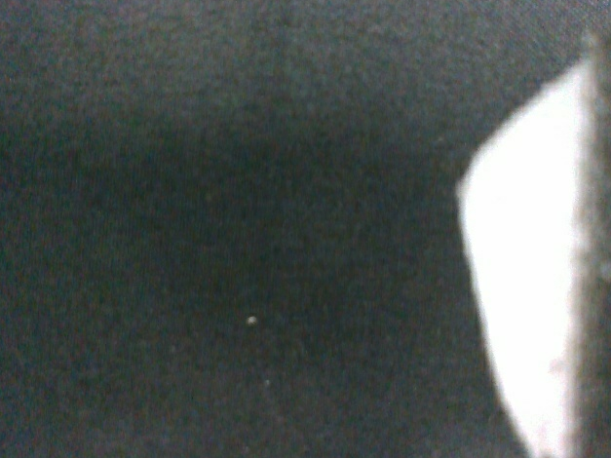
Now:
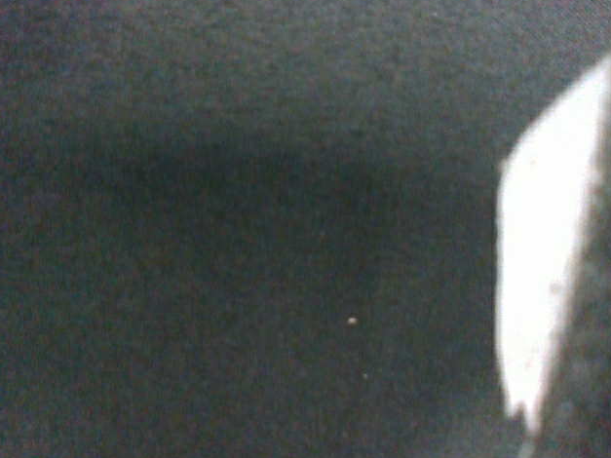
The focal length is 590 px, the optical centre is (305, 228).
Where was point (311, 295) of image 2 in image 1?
[205, 293]
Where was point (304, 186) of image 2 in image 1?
[194, 169]
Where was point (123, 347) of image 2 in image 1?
out of view
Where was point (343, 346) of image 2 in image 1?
[242, 349]
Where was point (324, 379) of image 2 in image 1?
[220, 387]
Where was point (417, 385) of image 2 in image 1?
[326, 391]
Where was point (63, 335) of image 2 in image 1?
out of view
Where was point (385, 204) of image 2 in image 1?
[287, 187]
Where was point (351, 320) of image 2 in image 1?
[250, 319]
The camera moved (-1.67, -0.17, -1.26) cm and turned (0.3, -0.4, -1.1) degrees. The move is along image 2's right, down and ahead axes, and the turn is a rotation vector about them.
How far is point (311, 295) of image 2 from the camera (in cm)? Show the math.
In image 1: (205, 293)
Lens distortion: small
Corrected for the turn = (205, 293) rotated by (-0.3, 0.4, 1.1) degrees = (208, 294)
Parallax in x = 208 − 311 = -103 px
Pixels from centre = 208 − 305 = -97 px
Depth = (focal length × move right − pixels from centre × move ahead) ÷ parallax = (590 × (-1.67) − (-97) × (-1.26)) ÷ (-103) = (-985.3 − 122.22) ÷ (-103) = -1107.52 ÷ (-103) = 10.8 cm
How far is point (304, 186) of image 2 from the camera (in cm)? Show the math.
In image 1: (194, 169)
Lens distortion: small
Corrected for the turn = (194, 169) rotated by (-0.3, 0.4, 1.1) degrees = (199, 170)
Parallax in x = 199 − 304 = -105 px
Pixels from centre = 199 − 305 = -106 px
Depth = (focal length × move right − pixels from centre × move ahead) ÷ parallax = (590 × (-1.67) − (-106) × (-1.26)) ÷ (-105) = (-985.3 − 133.56) ÷ (-105) = -1118.86 ÷ (-105) = 10.7 cm
